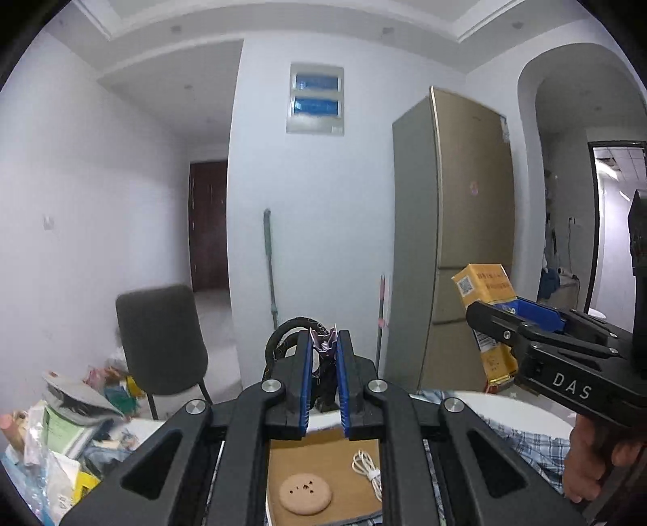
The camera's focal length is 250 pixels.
farther object (the spot at [417, 230] | the spot at [319, 198]): spot at [319, 198]
camera-to-spot at [269, 329] distance (m): 1.4
distance between the spot at [415, 155] and the spot at [269, 329] (m): 1.2
depth margin the spot at [205, 329] over the spot at [453, 174] (m): 1.7
further back: the spot at [415, 155] or the spot at [154, 155]: spot at [154, 155]
